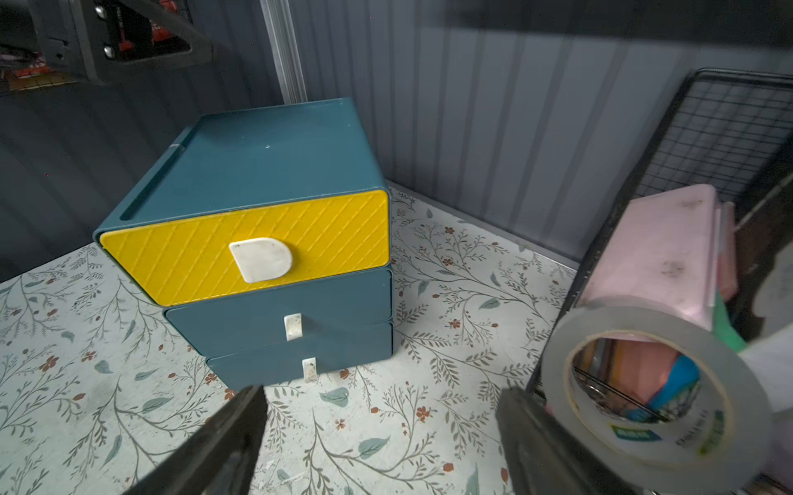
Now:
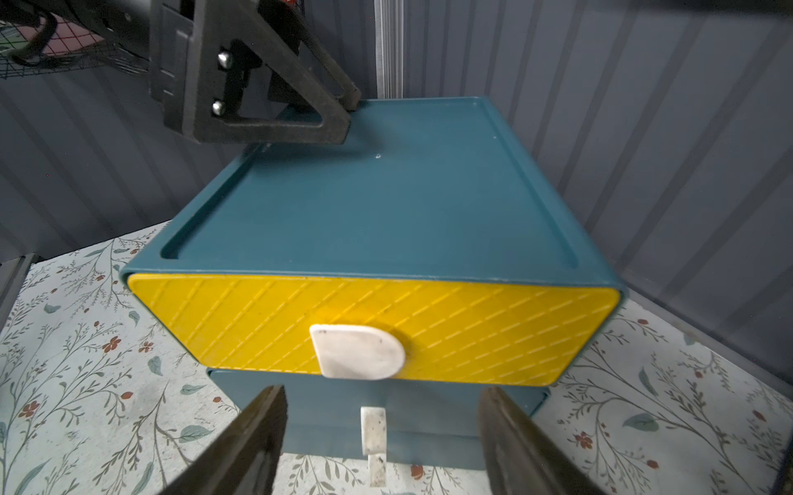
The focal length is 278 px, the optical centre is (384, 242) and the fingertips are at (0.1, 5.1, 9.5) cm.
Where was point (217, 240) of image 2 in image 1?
[159, 204]
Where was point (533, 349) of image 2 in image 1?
[364, 238]
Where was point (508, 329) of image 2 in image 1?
[345, 227]
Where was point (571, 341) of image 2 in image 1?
[380, 227]
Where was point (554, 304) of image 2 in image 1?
[360, 205]
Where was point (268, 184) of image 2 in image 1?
[191, 168]
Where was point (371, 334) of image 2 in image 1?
[267, 241]
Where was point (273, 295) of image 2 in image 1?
[202, 231]
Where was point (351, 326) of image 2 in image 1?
[254, 239]
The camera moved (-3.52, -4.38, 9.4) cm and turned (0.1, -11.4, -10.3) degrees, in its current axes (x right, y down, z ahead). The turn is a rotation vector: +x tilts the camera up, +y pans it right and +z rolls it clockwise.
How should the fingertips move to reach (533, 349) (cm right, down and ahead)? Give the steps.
Same point in image 1: (364, 238)
Lens distortion: small
With the camera's turn undone = (364, 238) rotated by (-0.1, 11.4, 10.3) degrees = (420, 240)
Disparity in x = 420 - 533 = -113 px
Pixels from centre = 420 - 384 = 36 px
Depth = (focal length * move right - pixels from centre * move ahead) / disparity = (278 * (-3.52) - 36 * 9.4) / (-113) = (-978.56 - 338.4) / (-113) = -1316.96 / (-113) = 11.7 cm
Right of the camera ~ 6.3 cm
Down from the camera ~ 4.2 cm
From the fingertips = (right, down, depth) - fingertips = (6.3, 4.2, 11.7) - (0.1, 5.1, 9.5) = (6.2, -0.9, 2.2) cm
Between the fingers? no
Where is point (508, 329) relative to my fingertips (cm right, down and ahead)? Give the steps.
Same point in image 1: (345, 227)
Lens distortion: small
With the camera's turn undone = (345, 227) rotated by (-0.1, 11.4, 10.3) degrees = (404, 226)
Disparity in x = 404 - 508 = -104 px
Pixels from centre = 404 - 384 = 20 px
Depth = (focal length * move right - pixels from centre * move ahead) / disparity = (278 * (-3.52) - 20 * 9.4) / (-104) = (-978.56 - 188) / (-104) = -1166.56 / (-104) = 11.2 cm
Right of the camera ~ 5.0 cm
Down from the camera ~ 3.3 cm
From the fingertips = (right, down, depth) - fingertips = (5.0, 3.3, 11.2) - (0.1, 5.1, 9.5) = (4.9, -1.8, 1.7) cm
Between the fingers? no
